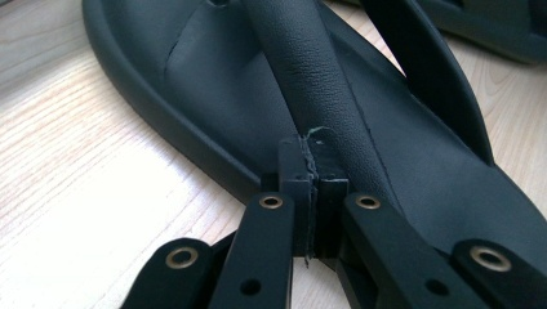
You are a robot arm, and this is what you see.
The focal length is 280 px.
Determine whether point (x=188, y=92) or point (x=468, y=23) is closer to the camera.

point (x=188, y=92)

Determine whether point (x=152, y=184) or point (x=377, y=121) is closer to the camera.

point (x=152, y=184)

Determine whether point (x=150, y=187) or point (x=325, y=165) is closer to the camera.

point (x=325, y=165)

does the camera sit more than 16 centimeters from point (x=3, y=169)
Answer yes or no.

no

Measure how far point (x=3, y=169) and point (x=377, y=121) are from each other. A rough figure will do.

roughly 17 centimeters

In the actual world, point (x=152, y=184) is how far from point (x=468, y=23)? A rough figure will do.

roughly 24 centimeters

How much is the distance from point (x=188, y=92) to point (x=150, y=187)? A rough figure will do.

roughly 4 centimeters

